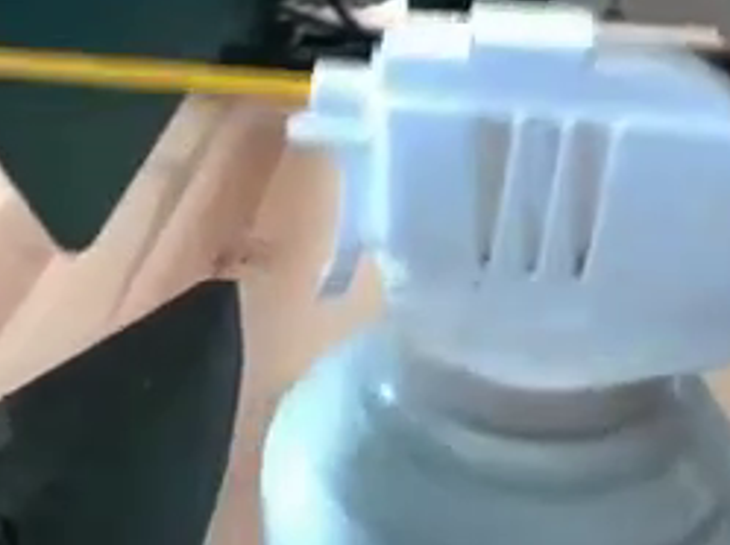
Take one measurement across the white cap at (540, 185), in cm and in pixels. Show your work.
Physical size ≈ 4.4 cm
Edge pixels: (512, 5), (572, 387)
Size in the image = √((572 - 512)² + (387 - 5)²) = 387 px
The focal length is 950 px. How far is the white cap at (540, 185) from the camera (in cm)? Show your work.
Distance = focal length · physical size / size in the image = 950 · 4.4 / 387 = 10.8 cm
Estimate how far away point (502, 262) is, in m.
0.100
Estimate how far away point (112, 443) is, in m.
0.072
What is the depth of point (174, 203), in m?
0.512
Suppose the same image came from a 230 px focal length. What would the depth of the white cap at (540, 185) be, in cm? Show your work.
Distance = focal length · physical size / size in the image = 230 · 4.4 / 387 = 2.6 cm
